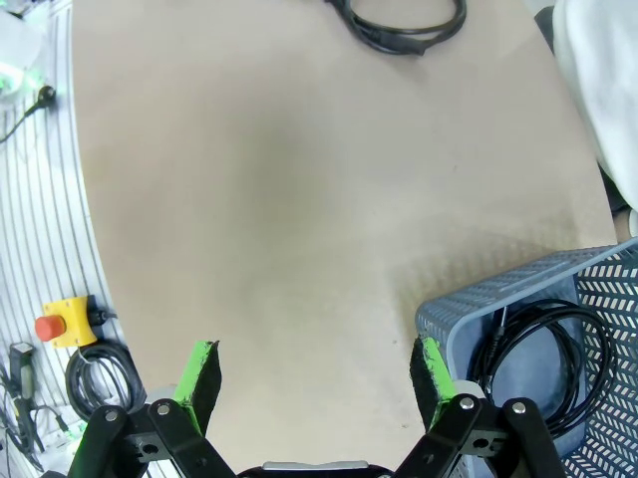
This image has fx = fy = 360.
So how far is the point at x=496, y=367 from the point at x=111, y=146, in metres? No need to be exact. around 0.48 metres
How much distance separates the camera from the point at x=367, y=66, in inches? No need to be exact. around 14 inches
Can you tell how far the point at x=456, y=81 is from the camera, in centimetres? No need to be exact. around 35 centimetres
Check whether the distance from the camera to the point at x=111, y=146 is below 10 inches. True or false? false
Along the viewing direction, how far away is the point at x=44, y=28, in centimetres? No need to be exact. around 48 centimetres
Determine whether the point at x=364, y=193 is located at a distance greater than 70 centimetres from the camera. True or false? false
